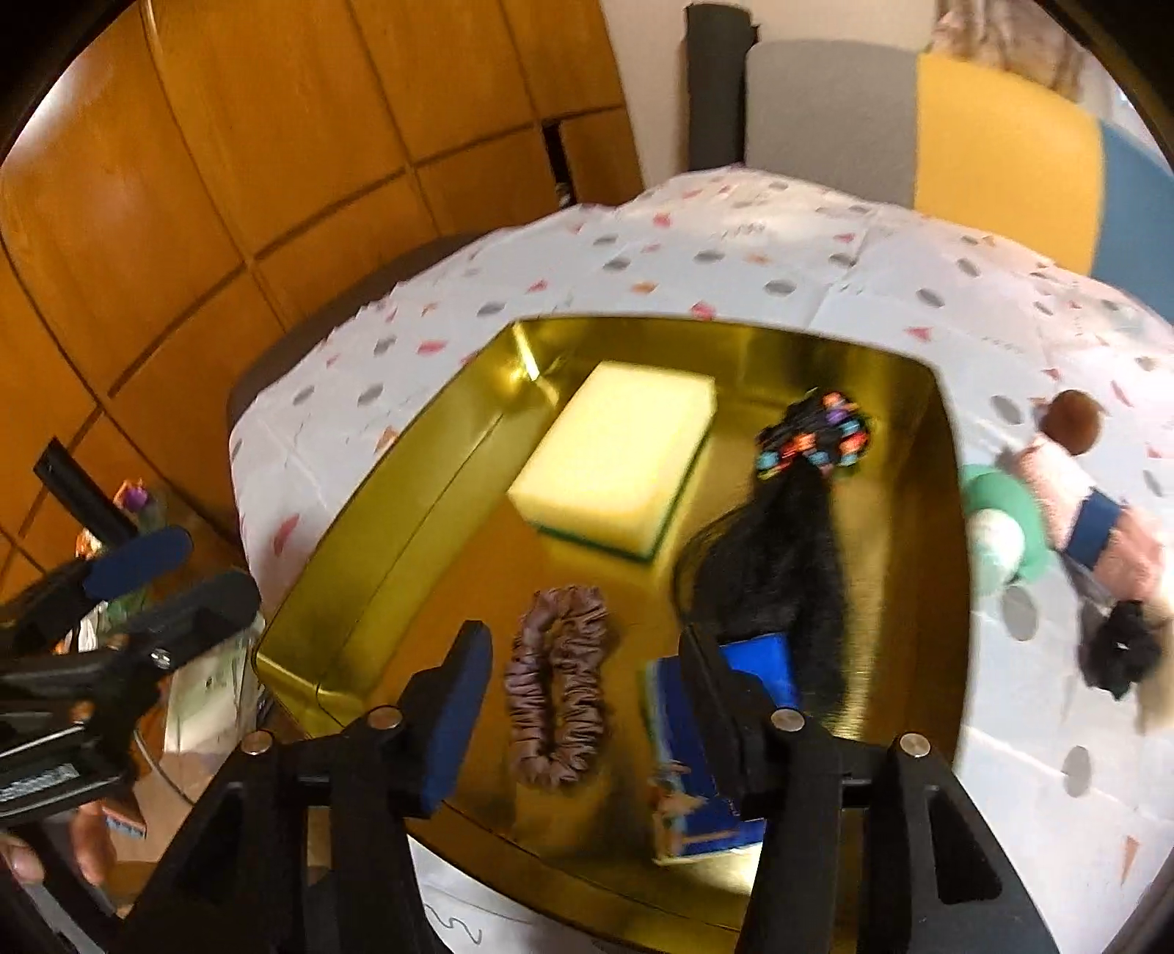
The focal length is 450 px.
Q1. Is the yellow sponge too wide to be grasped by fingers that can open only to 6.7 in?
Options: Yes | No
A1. No

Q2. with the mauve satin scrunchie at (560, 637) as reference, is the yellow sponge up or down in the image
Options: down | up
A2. up

